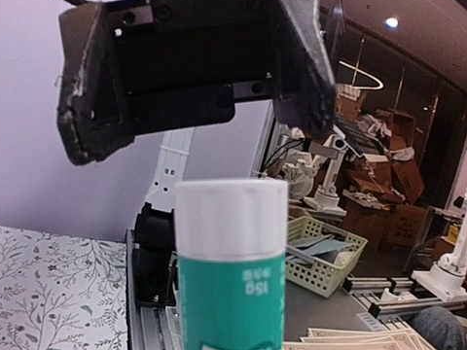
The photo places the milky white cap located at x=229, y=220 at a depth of 2 inches.
